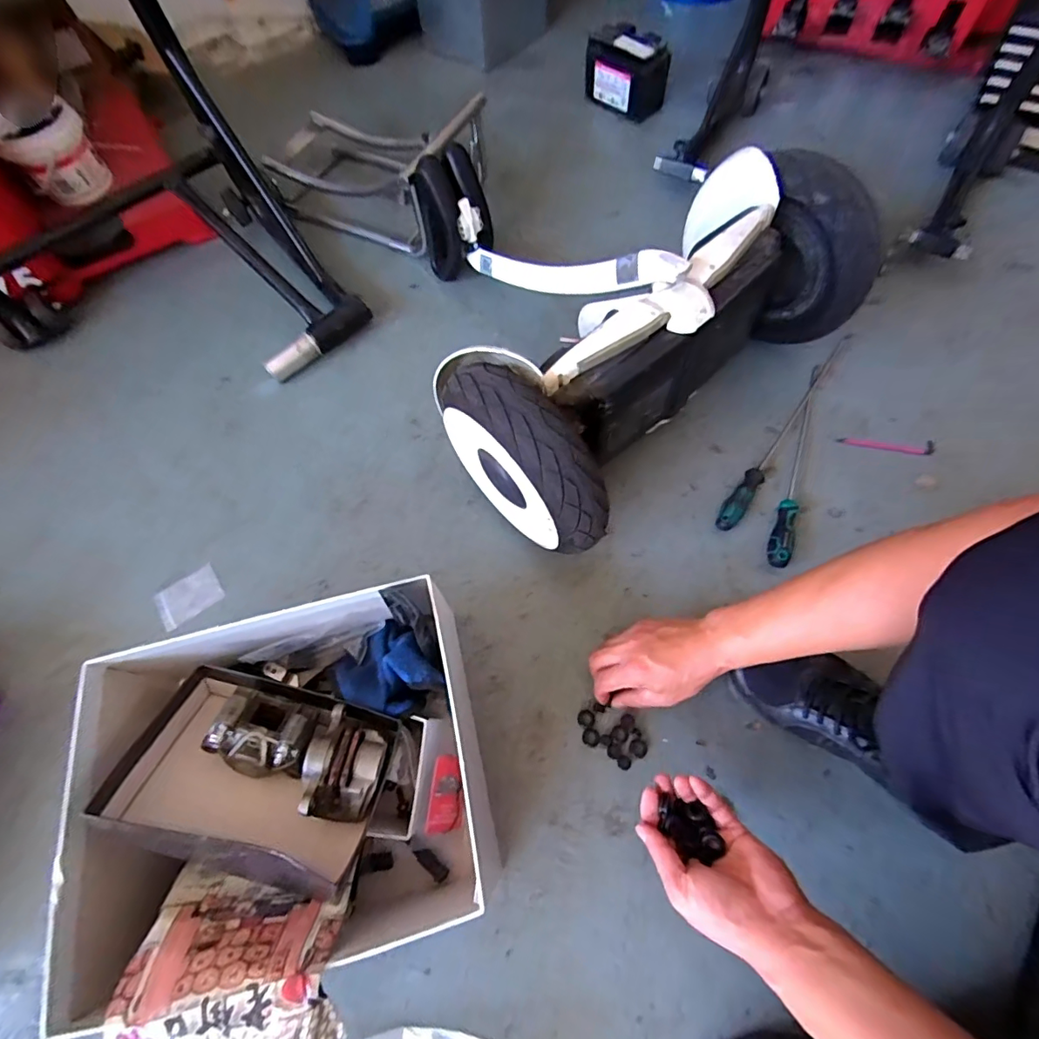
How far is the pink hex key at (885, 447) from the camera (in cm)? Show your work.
Edge pixels: (837, 442), (934, 446)
Actual size across the view: about 13.7 cm
Size in pixels = sqrt((934 - 837)^2 + (446 - 442)^2) = 97 px
Focal length: about 510 px
Depth = focal length * actual size / size in pixels = 510 * 13.7 / 97 = 72.0 cm
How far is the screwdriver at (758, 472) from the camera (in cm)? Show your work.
Edge pixels: (849, 335), (719, 530)
Actual size across the view: about 33.4 cm
Size in pixels = sqrt((849 - 719)^2 + (530 - 335)^2) = 234 px
Depth = focal length * actual size / size in pixels = 510 * 33.4 / 234 = 72.8 cm
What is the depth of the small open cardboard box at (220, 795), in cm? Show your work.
Edge pixels: (111, 769), (363, 844)
Actual size across the view: about 25.2 cm
Size in pixels = sqrt((363 - 111)^2 + (844 - 769)^2) = 263 px
Depth = focal length * actual size / size in pixels = 510 * 25.2 / 263 = 48.9 cm
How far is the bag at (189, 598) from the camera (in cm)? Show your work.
Edge pixels: (159, 616), (219, 581)
Actual size across the view: about 9.3 cm
Size in pixels = sqrt((219 - 159)^2 + (616 - 581)^2) = 69 px
Depth = focal length * actual size / size in pixels = 510 * 9.3 / 69 = 68.7 cm
